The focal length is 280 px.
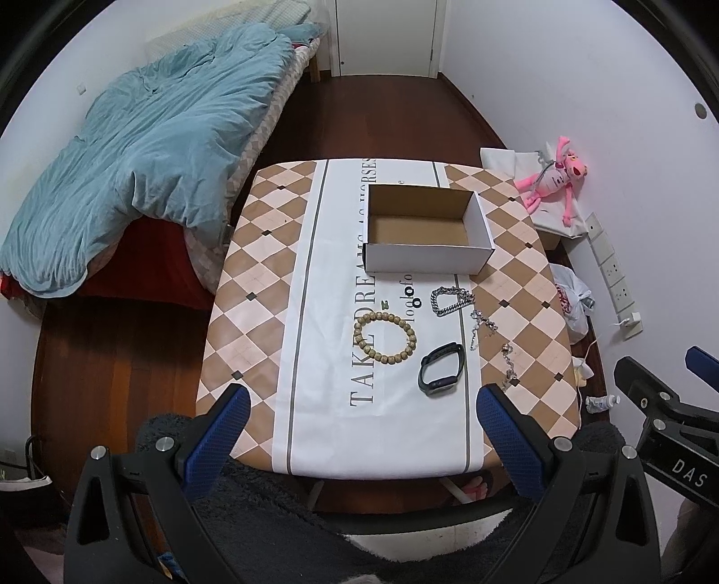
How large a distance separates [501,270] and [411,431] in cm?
29.1

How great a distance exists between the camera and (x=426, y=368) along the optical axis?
1.152ft

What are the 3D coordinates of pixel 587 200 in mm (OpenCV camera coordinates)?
(815, -376, 688)

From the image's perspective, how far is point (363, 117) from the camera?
1.416 metres

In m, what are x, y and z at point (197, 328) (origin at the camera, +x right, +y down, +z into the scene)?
(-0.573, 0.081, 0.850)

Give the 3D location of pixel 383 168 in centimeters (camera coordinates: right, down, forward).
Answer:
(4.7, -28.2, 52.0)

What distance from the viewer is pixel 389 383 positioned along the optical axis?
1.126 feet

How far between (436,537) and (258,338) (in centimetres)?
37.6

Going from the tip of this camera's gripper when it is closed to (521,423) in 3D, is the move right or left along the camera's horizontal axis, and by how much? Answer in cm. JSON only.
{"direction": "right", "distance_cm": 5.5}

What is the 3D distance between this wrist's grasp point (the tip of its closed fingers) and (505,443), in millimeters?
74

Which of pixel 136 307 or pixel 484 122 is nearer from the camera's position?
pixel 136 307

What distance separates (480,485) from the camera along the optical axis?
60.0cm

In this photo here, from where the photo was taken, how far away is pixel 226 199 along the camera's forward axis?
53.2cm

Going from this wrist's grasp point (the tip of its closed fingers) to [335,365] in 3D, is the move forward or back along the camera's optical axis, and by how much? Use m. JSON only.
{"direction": "forward", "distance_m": 0.224}

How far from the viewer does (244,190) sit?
678mm

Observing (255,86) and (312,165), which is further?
(255,86)

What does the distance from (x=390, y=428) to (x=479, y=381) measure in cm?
13.5

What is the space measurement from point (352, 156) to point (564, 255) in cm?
107.4

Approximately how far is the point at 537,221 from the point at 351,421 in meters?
0.894

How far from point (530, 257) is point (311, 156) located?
118.9 cm

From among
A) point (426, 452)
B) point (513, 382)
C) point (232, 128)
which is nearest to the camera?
point (426, 452)

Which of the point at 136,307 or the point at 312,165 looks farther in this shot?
the point at 136,307

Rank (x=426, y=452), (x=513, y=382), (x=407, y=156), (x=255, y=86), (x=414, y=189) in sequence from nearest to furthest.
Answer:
(x=426, y=452), (x=513, y=382), (x=414, y=189), (x=255, y=86), (x=407, y=156)

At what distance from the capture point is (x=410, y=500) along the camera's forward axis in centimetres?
62.0

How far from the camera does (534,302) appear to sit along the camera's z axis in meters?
0.387

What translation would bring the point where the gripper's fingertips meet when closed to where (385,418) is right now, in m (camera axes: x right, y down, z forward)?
(0.031, 0.106, 0.194)

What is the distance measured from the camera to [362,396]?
1.106ft
